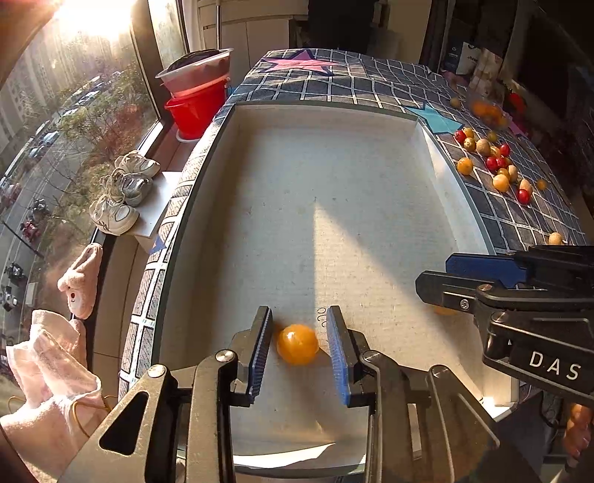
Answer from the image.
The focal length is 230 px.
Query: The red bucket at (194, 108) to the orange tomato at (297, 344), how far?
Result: approx. 1154 mm
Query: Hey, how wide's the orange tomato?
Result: approx. 22 mm
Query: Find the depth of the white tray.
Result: approx. 181 mm
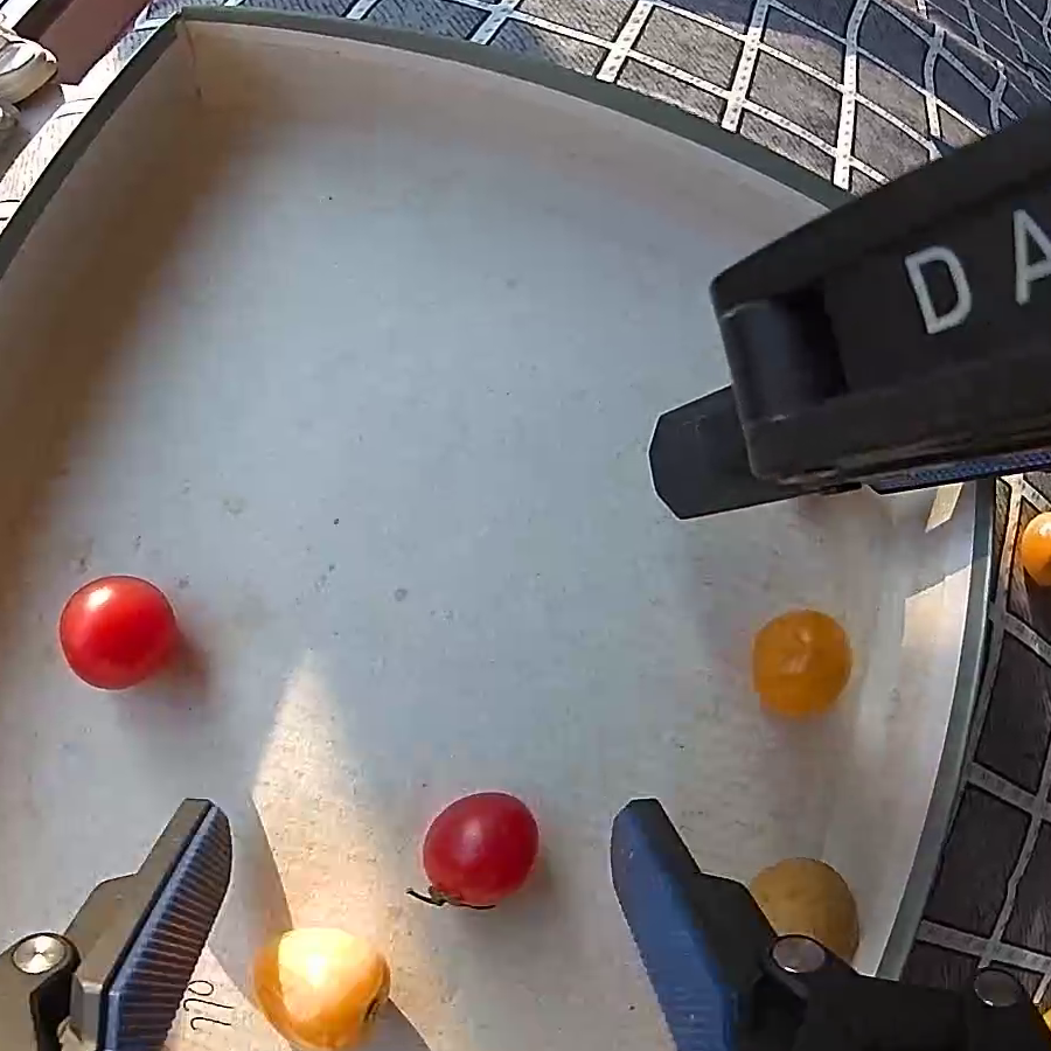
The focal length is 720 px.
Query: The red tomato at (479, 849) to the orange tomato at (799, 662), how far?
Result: approx. 72 mm
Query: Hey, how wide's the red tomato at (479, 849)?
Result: approx. 20 mm
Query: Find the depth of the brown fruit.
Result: approx. 117 mm
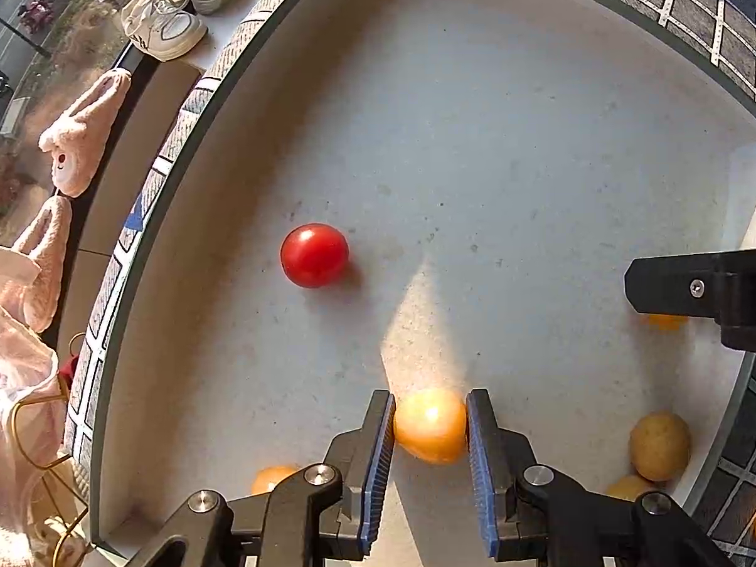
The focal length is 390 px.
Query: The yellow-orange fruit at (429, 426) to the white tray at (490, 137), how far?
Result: approx. 104 mm
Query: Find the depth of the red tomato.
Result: approx. 112 mm
